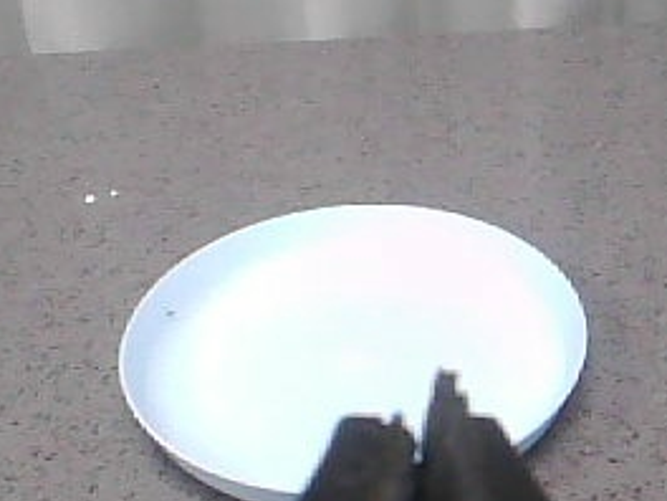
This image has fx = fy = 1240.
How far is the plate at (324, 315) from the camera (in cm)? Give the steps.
Real size ≈ 18.2 cm
Edge pixels: (128, 399), (575, 291)
Apparent size = √((575 - 128)² + (399 - 291)²) = 460 px
Distance from the camera = focal length · real size / apparent size = 1240 · 18.2 / 460 = 49.1 cm
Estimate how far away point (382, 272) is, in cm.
55.4
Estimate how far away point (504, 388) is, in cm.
48.6
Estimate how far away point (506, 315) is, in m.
0.523
